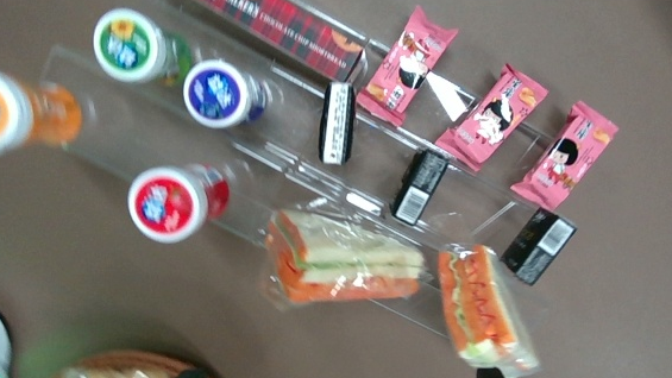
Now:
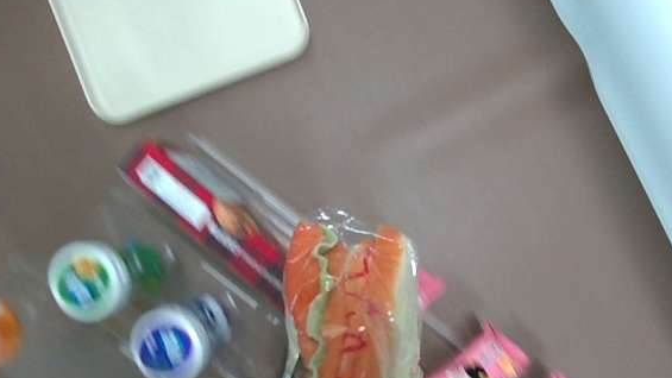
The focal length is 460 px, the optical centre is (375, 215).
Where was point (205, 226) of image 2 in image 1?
out of view
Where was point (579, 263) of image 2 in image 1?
[587, 5]
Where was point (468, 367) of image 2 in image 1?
[492, 106]
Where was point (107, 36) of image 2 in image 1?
out of view
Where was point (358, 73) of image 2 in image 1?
out of view
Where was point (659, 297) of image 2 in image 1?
[668, 27]
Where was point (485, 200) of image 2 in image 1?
out of view
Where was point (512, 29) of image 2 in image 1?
out of view
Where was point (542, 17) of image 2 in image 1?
out of view
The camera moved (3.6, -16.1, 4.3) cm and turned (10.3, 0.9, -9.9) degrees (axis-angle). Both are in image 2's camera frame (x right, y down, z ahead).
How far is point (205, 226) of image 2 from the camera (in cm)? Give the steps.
In image 1: out of view, so can't triangulate
Depth by eye ≈ 41.7 cm
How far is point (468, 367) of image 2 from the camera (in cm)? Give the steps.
In image 1: (492, 106)
Lens distortion: small
Without the rotation = (492, 106) rotated by (-10.3, -0.9, 9.9) degrees = (491, 211)
Shift in y = 211 − 367 = -156 px
Pixels from centre = 211 − 215 = -4 px
Depth = (focal length × move down − pixels from centre × move ahead) / shift = (460 × (-16.1) − (-4) × 4.3) / (-156) = (-7406 − (-17.2)) / (-156) = -7388.8 / (-156) = 47.4 cm
